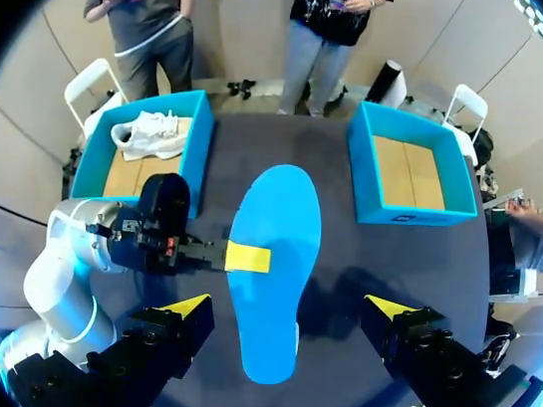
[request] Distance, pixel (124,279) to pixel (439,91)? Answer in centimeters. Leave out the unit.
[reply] 263.3
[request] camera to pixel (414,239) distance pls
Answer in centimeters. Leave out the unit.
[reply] 50.2
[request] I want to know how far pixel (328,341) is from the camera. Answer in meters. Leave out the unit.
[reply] 0.418
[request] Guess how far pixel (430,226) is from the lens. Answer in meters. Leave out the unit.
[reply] 0.515
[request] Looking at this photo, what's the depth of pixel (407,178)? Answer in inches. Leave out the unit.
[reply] 21.9
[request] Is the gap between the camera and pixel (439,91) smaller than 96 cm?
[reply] no
